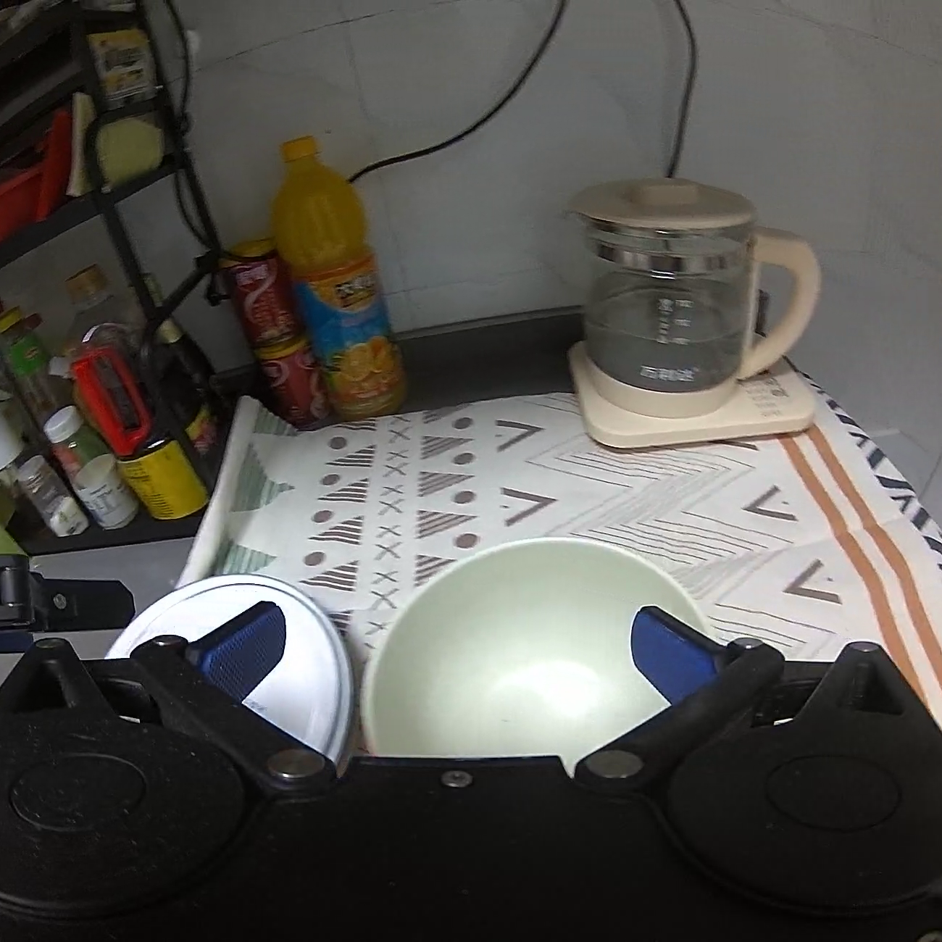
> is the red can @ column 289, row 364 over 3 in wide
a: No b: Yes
a
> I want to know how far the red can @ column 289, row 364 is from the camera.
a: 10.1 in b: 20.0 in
b
